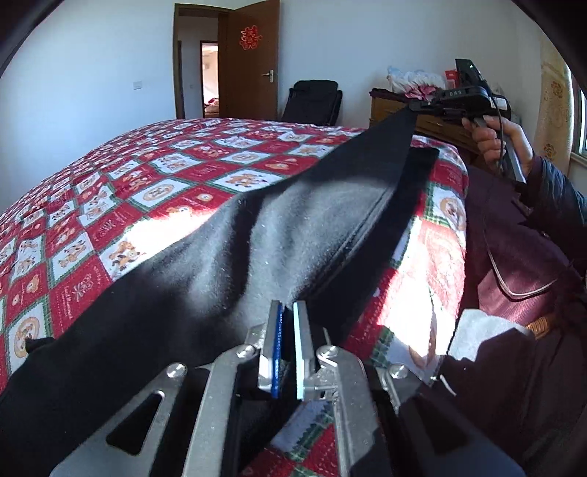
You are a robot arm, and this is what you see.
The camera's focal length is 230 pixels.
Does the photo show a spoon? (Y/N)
N
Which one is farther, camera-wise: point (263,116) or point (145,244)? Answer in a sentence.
Point (263,116) sits farther back.
